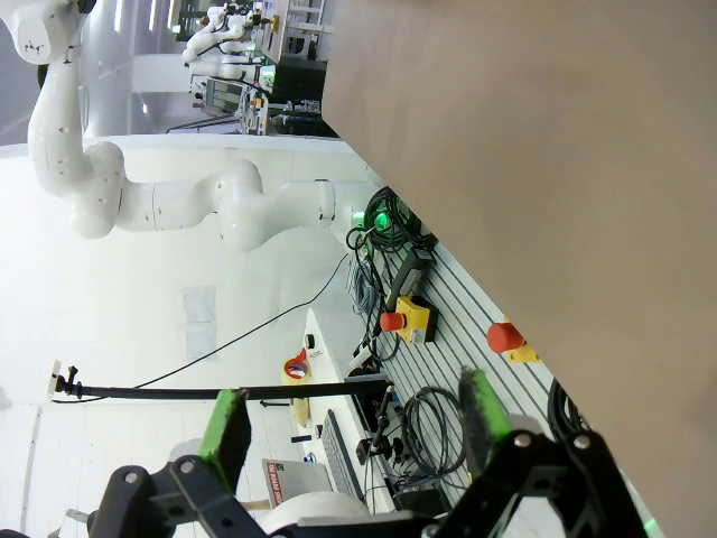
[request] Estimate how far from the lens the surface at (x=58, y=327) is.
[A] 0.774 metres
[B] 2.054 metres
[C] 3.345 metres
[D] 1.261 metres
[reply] D
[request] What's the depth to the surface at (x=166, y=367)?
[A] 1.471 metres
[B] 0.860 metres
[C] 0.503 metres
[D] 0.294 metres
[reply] A
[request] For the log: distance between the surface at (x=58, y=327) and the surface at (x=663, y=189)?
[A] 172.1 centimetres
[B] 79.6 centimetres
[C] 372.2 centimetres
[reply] A
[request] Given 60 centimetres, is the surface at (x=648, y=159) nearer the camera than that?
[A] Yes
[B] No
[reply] A
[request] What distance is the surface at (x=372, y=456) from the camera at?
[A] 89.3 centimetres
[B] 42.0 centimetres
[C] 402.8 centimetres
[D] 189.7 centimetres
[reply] A
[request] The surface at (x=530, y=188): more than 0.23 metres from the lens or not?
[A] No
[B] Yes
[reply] B
